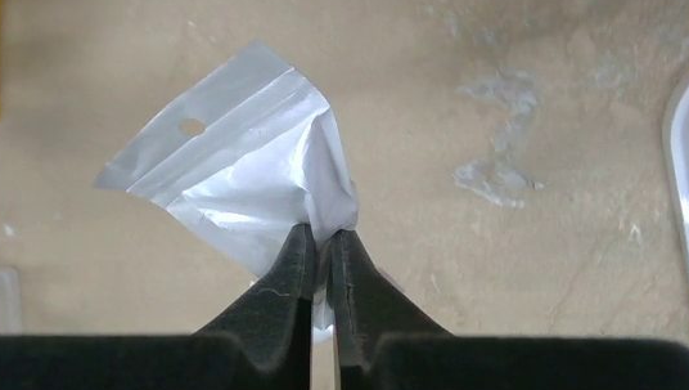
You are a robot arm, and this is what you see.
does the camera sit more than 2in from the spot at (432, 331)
Yes

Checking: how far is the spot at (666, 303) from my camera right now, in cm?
24.3cm

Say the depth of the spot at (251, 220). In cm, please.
14.5cm

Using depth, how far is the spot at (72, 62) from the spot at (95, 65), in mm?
13mm

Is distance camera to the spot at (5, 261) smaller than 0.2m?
No

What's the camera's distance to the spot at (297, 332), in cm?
8.2cm

